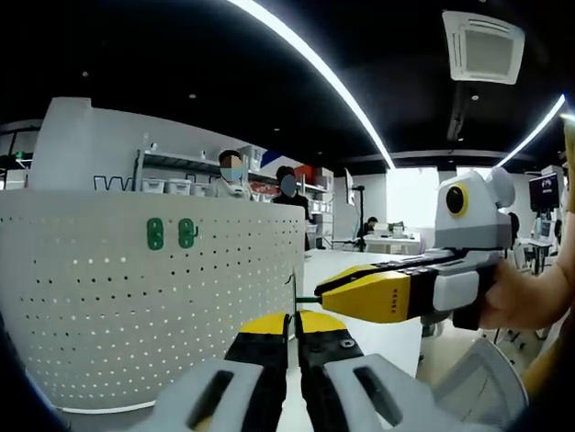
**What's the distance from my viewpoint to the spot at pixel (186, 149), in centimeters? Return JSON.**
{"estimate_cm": 258.4}

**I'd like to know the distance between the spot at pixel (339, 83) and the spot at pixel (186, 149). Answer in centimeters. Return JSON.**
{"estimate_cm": 231.8}

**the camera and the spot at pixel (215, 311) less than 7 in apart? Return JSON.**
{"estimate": false}

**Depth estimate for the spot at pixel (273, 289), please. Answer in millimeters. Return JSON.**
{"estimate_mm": 417}

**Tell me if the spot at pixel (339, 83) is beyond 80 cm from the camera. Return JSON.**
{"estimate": true}

